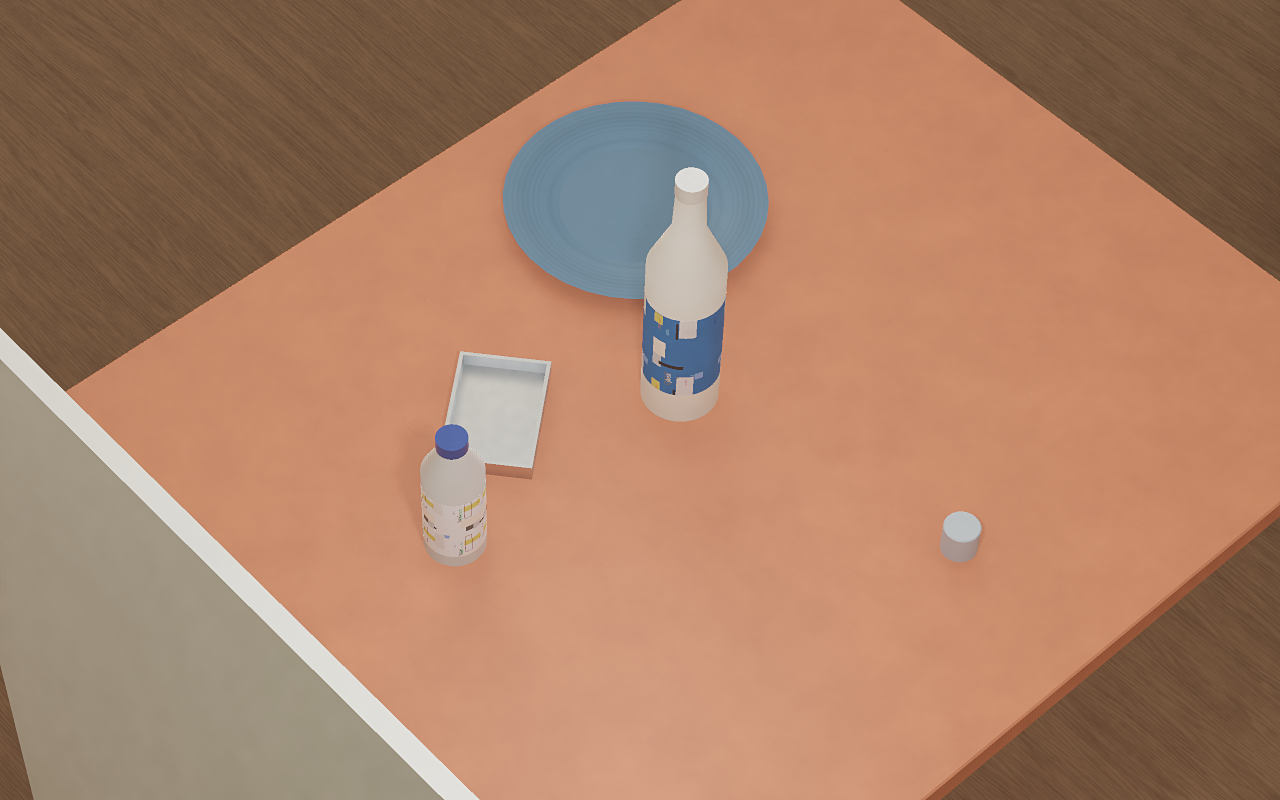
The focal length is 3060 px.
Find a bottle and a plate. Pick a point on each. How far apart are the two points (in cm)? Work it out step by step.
Bottle: at (453, 499), depth ≈ 273.7 cm
Plate: at (623, 194), depth ≈ 310.5 cm
Difference in the image plane ≈ 33.4 cm
Depth difference = 310.5 − 273.7 = 36.8 cm
Straight-line distance = √(difference in the image plane² + depth difference²) = √(33.4² + 36.8²) = 49.7 cm
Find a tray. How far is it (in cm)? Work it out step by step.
Location: (501, 409)
Opposite edges: (449, 405), (541, 421)
Size in the image = √((541 − 449)² + (421 − 405)²) = 93 px
Physical size ≈ 9.0 cm
Depth = focal length × physical size ÷ size in the image = 3060 × 9.0 ÷ 93 = 296.1 cm
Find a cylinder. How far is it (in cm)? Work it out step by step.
Location: (960, 536)
Opposite edges: (956, 561), (964, 512)
Size in the image = √((964 − 956)² + (561 − 512)²) = 50 px
Physical size ≈ 4.6 cm
Depth = focal length × physical size ÷ size in the image = 3060 × 4.6 ÷ 50 = 281.5 cm
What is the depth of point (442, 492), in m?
2.732
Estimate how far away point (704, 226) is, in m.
2.755
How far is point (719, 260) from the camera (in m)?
2.789
